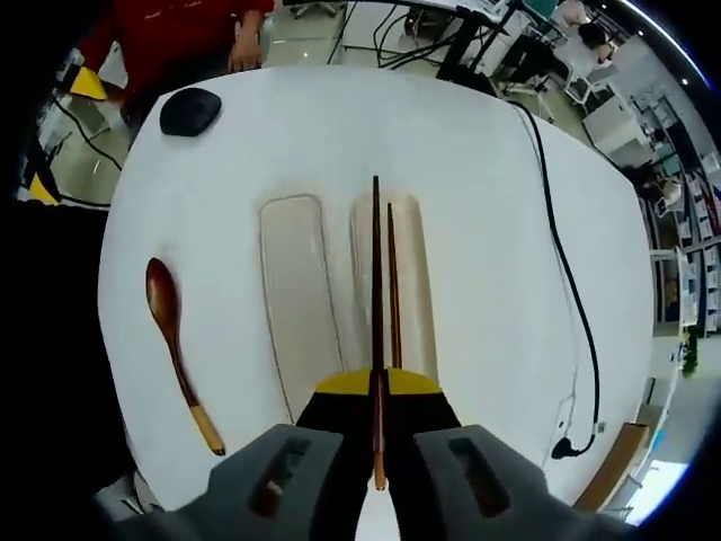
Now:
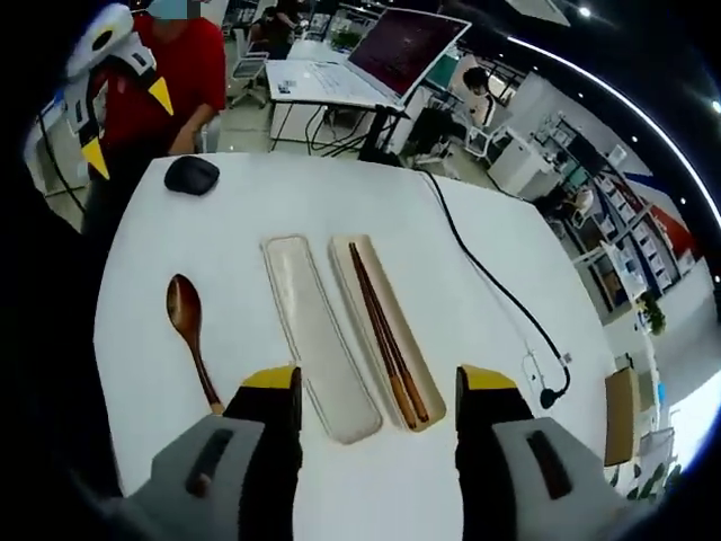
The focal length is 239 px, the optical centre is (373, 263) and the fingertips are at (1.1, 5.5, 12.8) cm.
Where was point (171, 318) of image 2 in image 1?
[150, 306]
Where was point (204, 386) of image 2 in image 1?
[183, 384]
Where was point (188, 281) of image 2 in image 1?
[164, 265]
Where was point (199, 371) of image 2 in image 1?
[178, 369]
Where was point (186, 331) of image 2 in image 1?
[163, 324]
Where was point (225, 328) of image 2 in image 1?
[205, 320]
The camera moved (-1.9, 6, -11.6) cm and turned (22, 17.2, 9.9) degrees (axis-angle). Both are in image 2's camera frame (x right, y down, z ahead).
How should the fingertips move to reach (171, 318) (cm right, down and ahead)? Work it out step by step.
Same point in image 1: (150, 306)
Lens distortion: too large to triangulate
Depth by eye ≈ 16.3 cm
Right of the camera ≈ -19.3 cm
Down from the camera ≈ 5.3 cm
Offset = (right, down, depth) − fingertips = (-19.3, 5.3, 16.3) − (1.1, 5.5, 12.8) = (-20.4, -0.2, 3.5) cm
Would the fingertips close on that exact spot? no
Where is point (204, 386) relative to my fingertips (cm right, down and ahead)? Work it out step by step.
Same point in image 1: (183, 384)
Lens distortion: too large to triangulate
Depth by eye ≈ 15.1 cm
Right of the camera ≈ -15.0 cm
Down from the camera ≈ 10.9 cm
Offset = (right, down, depth) − fingertips = (-15.0, 10.9, 15.1) − (1.1, 5.5, 12.8) = (-16.1, 5.4, 2.3) cm
Would the fingertips close on that exact spot? no
